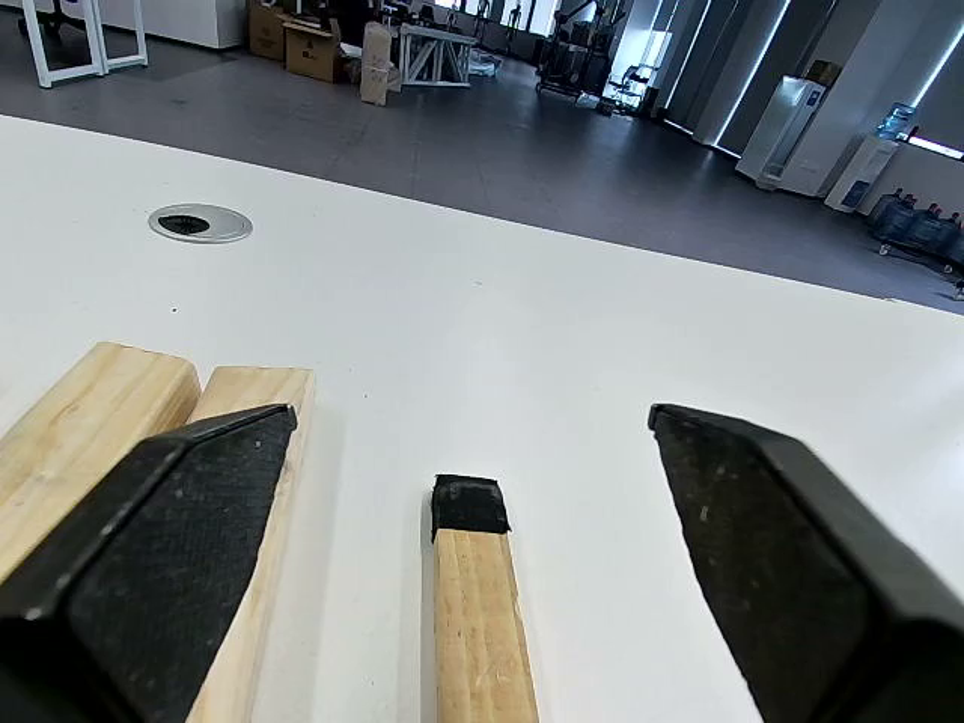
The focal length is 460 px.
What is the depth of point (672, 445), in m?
0.090
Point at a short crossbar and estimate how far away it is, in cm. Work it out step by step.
Pixel: (482, 616)
Edge pixels: (433, 600), (517, 597)
Apparent size = sqrt((517 - 433)^2 + (600 - 597)^2) = 84 px
Actual size ≈ 2.5 cm
Distance = focal length * actual size / apparent size = 460 * 2.5 / 84 = 13.7 cm
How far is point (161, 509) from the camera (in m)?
0.061
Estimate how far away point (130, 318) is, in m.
0.220
